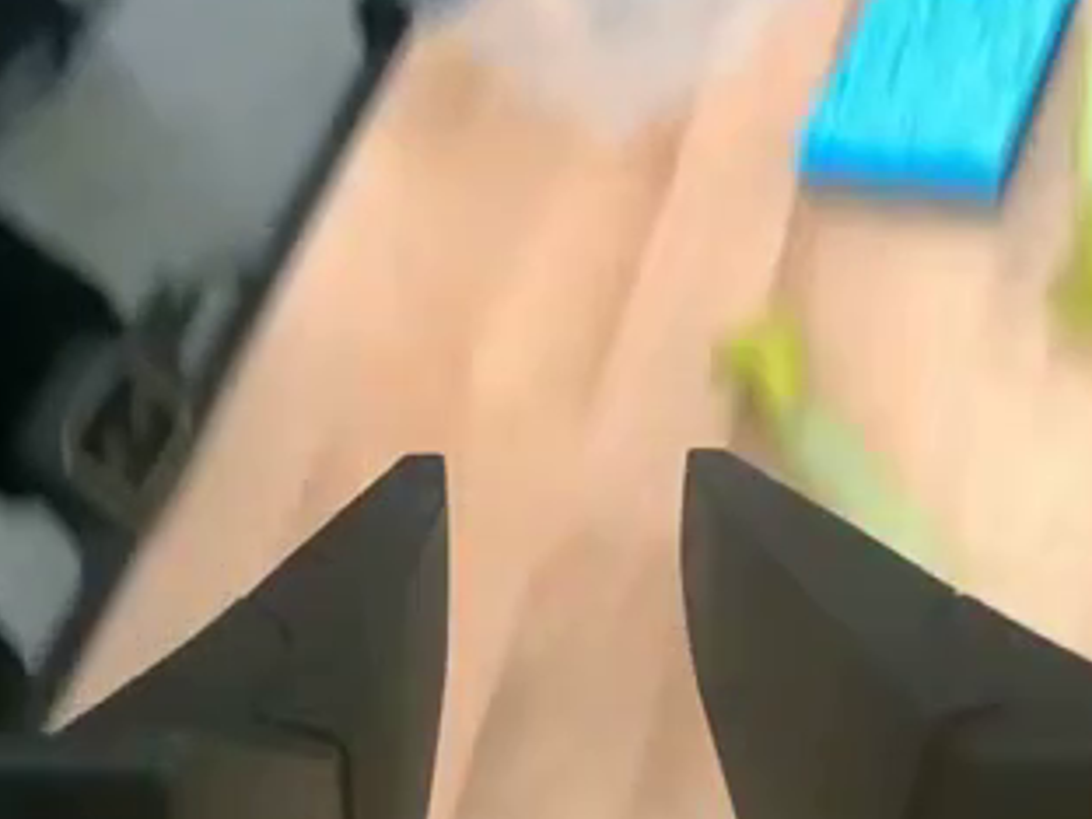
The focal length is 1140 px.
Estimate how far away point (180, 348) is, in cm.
42.1
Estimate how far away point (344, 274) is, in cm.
44.5
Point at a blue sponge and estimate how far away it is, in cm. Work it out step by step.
Location: (929, 103)
Edges: (857, 25), (1036, 95)
Span in the image = sqrt((1036 - 857)**2 + (95 - 25)**2) = 192 px
Actual span ~ 6.5 cm
Depth = focal length * actual span / span in the image = 1140 * 6.5 / 192 = 38.6 cm
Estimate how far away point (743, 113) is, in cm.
41.1
